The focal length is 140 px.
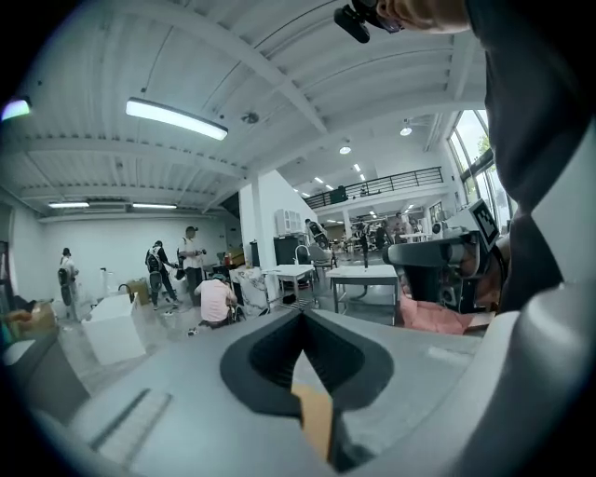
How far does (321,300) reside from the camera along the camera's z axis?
2.098m

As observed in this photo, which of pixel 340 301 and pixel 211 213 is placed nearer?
pixel 340 301

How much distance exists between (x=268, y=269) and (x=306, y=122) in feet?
7.661

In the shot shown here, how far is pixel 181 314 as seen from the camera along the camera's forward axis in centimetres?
209.5

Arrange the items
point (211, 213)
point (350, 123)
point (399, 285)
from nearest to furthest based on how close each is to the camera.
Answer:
1. point (399, 285)
2. point (350, 123)
3. point (211, 213)

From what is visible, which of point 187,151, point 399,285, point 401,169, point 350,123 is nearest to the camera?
point 399,285

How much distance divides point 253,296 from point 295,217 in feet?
9.419

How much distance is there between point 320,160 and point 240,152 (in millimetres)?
4959

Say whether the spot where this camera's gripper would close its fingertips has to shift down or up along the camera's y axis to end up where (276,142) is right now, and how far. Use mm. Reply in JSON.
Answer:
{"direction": "up", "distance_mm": 1707}

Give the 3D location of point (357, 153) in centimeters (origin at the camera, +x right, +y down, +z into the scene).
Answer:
(263.2, -405.1, 560.6)

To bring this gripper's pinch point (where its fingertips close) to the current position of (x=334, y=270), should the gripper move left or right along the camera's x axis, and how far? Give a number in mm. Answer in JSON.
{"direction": "right", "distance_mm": 388}

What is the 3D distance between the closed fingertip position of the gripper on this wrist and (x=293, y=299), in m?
2.257

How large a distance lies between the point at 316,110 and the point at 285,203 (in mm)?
3155

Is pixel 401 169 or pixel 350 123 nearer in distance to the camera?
pixel 350 123

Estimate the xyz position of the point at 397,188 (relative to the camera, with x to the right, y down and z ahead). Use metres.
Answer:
(4.539, -2.452, 5.589)

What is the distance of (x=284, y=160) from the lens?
224.1cm

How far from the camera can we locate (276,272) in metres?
2.047

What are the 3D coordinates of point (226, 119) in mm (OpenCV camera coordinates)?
(-951, -1581, 1368)

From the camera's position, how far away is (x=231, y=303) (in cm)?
174.4

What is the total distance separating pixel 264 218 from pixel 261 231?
0.809ft

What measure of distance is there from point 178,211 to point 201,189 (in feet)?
4.496

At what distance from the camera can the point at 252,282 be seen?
2.337 meters

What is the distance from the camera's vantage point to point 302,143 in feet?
6.276

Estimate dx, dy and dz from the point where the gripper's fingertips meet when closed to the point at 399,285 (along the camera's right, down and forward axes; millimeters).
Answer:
(938, 373, 1040)

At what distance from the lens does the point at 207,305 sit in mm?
1526

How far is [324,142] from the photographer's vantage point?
1.823 m

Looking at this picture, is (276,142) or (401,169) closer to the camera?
(276,142)
